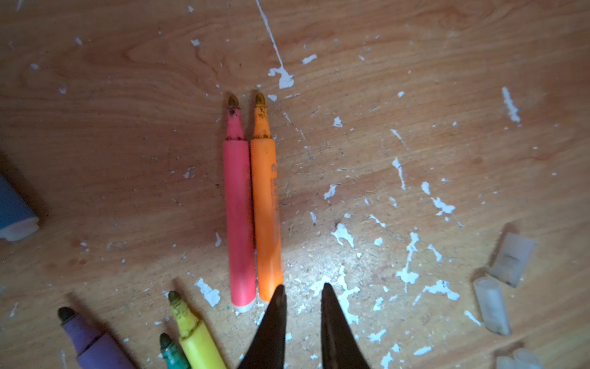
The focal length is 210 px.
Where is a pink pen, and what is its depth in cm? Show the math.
Position in the image: (236, 152)
Edges: (225, 204), (251, 203)
Size in the image = √((251 - 225)² + (204 - 203)²) = 26 px
Actual size ≈ 1.6 cm
Depth = focal length × actual size / size in the image = 210 × 1.6 / 26 = 12.9 cm
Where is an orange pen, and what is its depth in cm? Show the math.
Position in the image: (267, 226)
Edges: (253, 198), (276, 197)
Size in the image = √((276 - 253)² + (198 - 197)²) = 23 px
Actual size ≈ 1.4 cm
Depth = focal length × actual size / size in the image = 210 × 1.4 / 23 = 12.8 cm
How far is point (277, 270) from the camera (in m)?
0.129
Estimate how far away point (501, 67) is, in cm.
15.7
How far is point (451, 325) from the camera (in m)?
0.162
